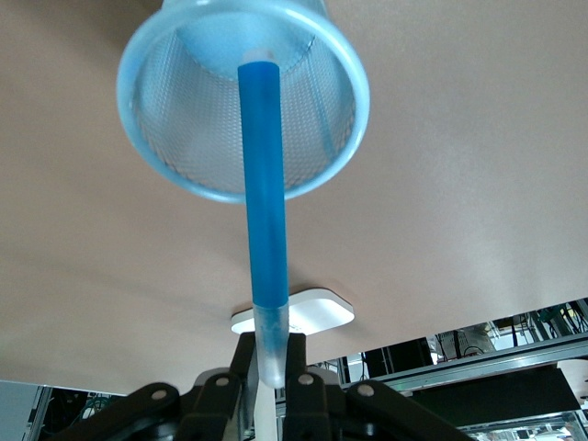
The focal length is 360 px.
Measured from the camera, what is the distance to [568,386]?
3.241 feet

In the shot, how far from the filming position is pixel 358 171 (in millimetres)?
294

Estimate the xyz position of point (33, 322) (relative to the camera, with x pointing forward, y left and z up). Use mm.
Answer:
(481, 359, -138)

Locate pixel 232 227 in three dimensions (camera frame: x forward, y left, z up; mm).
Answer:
(343, 61, -5)

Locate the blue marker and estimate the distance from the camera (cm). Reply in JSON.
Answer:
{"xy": [265, 201], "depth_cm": 12.2}

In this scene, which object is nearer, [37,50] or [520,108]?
[37,50]

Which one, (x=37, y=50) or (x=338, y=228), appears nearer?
(x=37, y=50)

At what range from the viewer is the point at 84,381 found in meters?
0.737

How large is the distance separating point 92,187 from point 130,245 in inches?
3.41

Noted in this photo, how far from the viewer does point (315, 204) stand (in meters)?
0.325

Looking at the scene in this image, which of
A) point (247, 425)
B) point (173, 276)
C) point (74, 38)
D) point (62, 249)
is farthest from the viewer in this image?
point (173, 276)

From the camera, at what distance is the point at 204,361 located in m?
0.693

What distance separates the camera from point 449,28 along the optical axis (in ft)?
0.668

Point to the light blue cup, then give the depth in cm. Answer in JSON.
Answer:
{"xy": [175, 119], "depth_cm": 15.9}

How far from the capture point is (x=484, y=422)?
3.478 feet

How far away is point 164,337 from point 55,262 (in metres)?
0.251

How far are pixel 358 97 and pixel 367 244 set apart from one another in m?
0.282

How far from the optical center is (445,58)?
218 millimetres

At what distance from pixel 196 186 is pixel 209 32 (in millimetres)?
90
